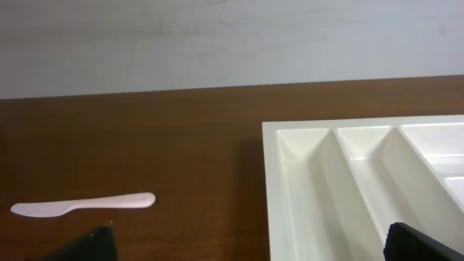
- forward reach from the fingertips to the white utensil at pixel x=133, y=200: 20.2 centimeters
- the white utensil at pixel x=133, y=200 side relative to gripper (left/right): left
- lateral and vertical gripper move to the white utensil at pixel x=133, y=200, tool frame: 14.3 centimeters left and 14.4 centimeters down
